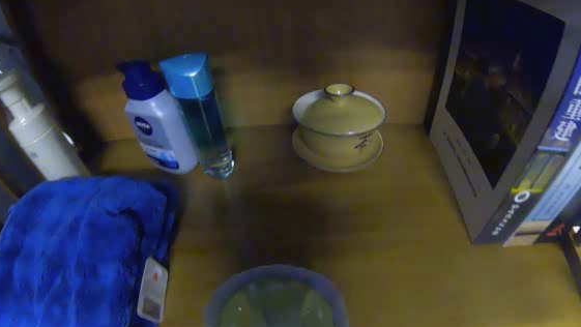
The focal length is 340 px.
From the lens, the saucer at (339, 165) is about 32.5 cm away.
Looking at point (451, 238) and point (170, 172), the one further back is point (170, 172).
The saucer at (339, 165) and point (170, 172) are 18.1 cm apart.
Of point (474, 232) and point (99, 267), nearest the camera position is point (99, 267).
